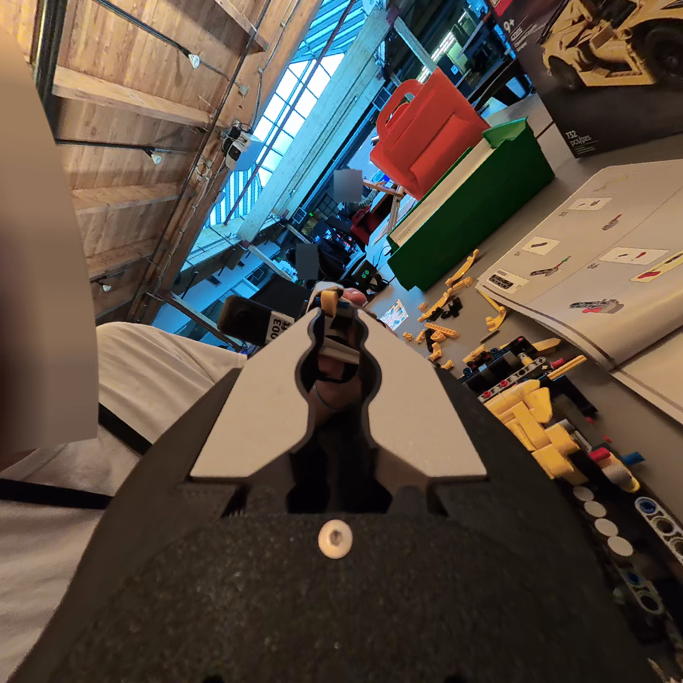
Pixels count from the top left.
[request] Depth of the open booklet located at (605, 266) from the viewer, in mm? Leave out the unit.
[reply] 253
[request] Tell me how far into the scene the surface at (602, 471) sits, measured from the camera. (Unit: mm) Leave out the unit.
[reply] 144
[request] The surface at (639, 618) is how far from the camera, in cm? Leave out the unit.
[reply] 11.6
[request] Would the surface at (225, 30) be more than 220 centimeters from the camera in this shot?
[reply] Yes
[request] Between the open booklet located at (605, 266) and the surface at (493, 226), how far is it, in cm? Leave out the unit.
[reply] 27.3
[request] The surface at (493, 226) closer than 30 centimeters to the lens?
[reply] No
